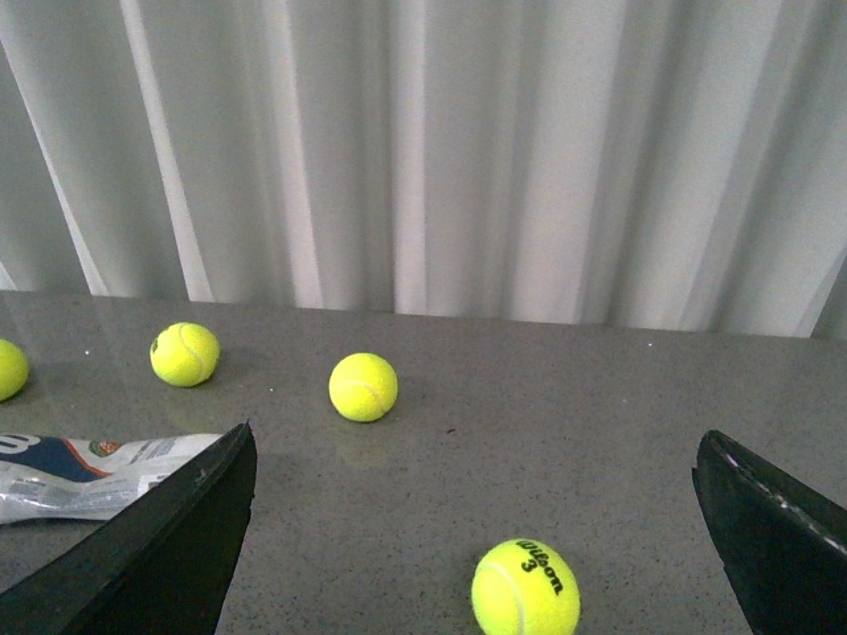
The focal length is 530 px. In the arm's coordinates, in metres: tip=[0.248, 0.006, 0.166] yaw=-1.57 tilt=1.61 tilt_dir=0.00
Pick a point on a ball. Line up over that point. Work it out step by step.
Ball: pixel (524, 594)
Spot straight below the gripper: below the picture
Offset right in the picture ≈ 0.048 m
Offset up in the picture ≈ 0.122 m
Picture right, in the arm's axes = (cos(yaw), sin(yaw)) = (cos(-1.57), sin(-1.57)) = (0.001, -1.000)
Picture up, in the arm's axes = (-sin(yaw), cos(yaw)) = (1.000, 0.001)
Move = offset right * picture right + offset up * picture up = 0.048 * (0.001, -1.000) + 0.122 * (1.000, 0.001) = (0.122, -0.048) m
New position = tip + move = (0.248, 0.006) + (0.122, -0.048) = (0.370, -0.042) m
Distance to move = sqrt(0.122^2 + (-0.048)^2) = 0.131 m
Lined up to begin with (within 0.02 m)? 0.131 >= 0.02, so no
